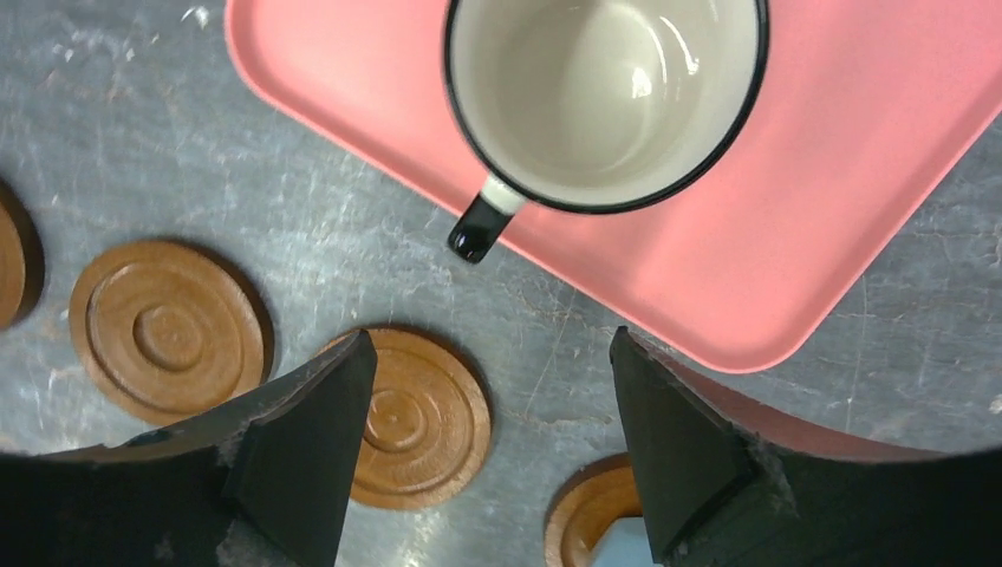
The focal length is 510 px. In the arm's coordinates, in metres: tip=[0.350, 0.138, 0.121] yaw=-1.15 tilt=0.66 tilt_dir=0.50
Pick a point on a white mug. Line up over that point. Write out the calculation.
White mug: at (603, 88)
Where the gripper would land: (509, 267)
Offset right in the picture ~ 0.042 m
Offset up in the picture ~ 0.084 m
Picture right, in the arm's axes = (cos(yaw), sin(yaw)) = (cos(-1.15), sin(-1.15)) = (0.408, -0.913)
Picture up, in the arm's axes = (-sin(yaw), cos(yaw)) = (0.913, 0.408)
Move = offset right * picture right + offset up * picture up = 0.042 * (0.408, -0.913) + 0.084 * (0.913, 0.408) = (0.094, -0.004) m
New position = tip + move = (0.350, 0.138) + (0.094, -0.004) = (0.444, 0.134) m
Distance to move = sqrt(0.094**2 + (-0.004)**2) = 0.094 m
Lined up already (within 0.02 m)? 0.094 >= 0.02, so no
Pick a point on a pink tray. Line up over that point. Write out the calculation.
Pink tray: at (882, 97)
Where the gripper would land: (509, 267)
Offset right in the picture ~ 0.164 m
Offset up in the picture ~ 0.079 m
Picture right, in the arm's axes = (cos(yaw), sin(yaw)) = (cos(-1.15), sin(-1.15)) = (0.408, -0.913)
Picture up, in the arm's axes = (-sin(yaw), cos(yaw)) = (0.913, 0.408)
Move = offset right * picture right + offset up * picture up = 0.164 * (0.408, -0.913) + 0.079 * (0.913, 0.408) = (0.139, -0.118) m
New position = tip + move = (0.350, 0.138) + (0.139, -0.118) = (0.489, 0.020) m
Distance to move = sqrt(0.139**2 + (-0.118)**2) = 0.182 m
Lined up already (within 0.02 m)? 0.182 >= 0.02, so no
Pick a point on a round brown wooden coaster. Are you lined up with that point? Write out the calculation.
Round brown wooden coaster: at (171, 337)
Where the gripper would land: (509, 267)
Offset right in the picture ~ -0.185 m
Offset up in the picture ~ -0.041 m
Picture right, in the arm's axes = (cos(yaw), sin(yaw)) = (cos(-1.15), sin(-1.15)) = (0.408, -0.913)
Picture up, in the arm's axes = (-sin(yaw), cos(yaw)) = (0.913, 0.408)
Move = offset right * picture right + offset up * picture up = -0.185 * (0.408, -0.913) + (-0.041) * (0.913, 0.408) = (-0.113, 0.152) m
New position = tip + move = (0.350, 0.138) + (-0.113, 0.152) = (0.237, 0.290) m
Distance to move = sqrt((-0.113)**2 + 0.152**2) = 0.189 m
Lined up (within 0.02 m)? 0.189 >= 0.02, so no
